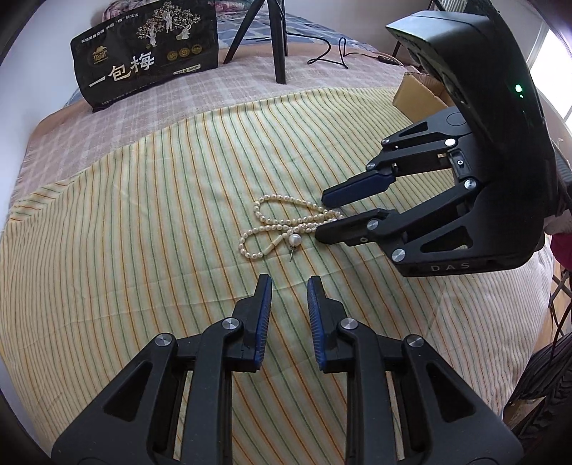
<question>how far the striped yellow cloth seen at (150, 222) from the cardboard box seen at (417, 95)
(in mm)</question>
<answer>Just about 344 mm.</answer>
<question>Let me know the depth of the striped yellow cloth seen at (150, 222). (in mm)</question>
<answer>Somewhere near 142 mm.</answer>
<question>What's the distance to the cardboard box seen at (417, 95) from the camera position? (in mm)</question>
<answer>Roughly 226 mm.</answer>
<question>Depth comparison between pixel (438, 219) and the checked blanket seen at (200, 89): which is farther?</question>
<answer>The checked blanket seen at (200, 89) is more distant.</answer>
<question>does the black tripod seen at (275, 43) sit further than 99 mm away from the lens
Write 1 for yes and 0 for no.</question>
<answer>1</answer>
